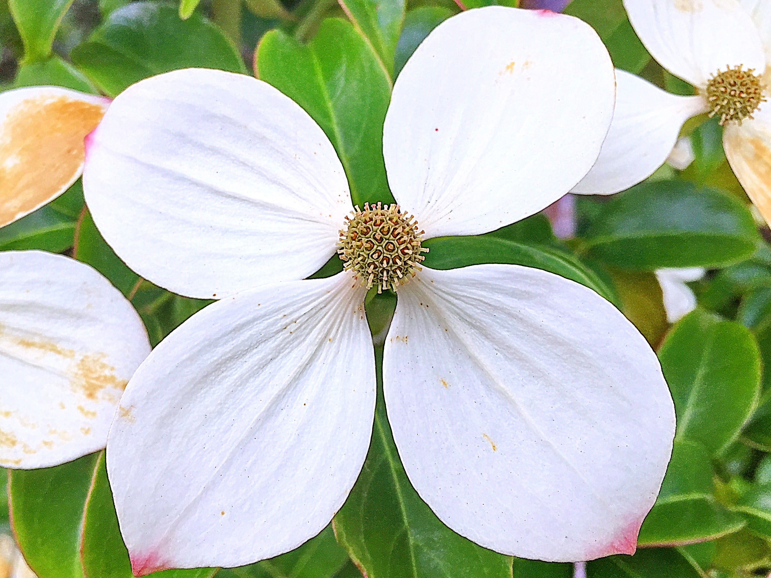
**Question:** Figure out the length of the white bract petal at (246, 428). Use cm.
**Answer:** 4.0 centimeters

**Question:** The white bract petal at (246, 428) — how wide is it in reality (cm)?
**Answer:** 2.7 centimeters

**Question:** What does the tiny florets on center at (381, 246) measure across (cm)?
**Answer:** 1.0 centimeters

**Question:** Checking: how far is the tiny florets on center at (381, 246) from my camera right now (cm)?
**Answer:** 10.3 centimeters

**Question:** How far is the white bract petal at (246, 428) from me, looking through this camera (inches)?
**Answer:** 3.8 inches

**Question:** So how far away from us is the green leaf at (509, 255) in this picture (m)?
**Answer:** 0.114 meters

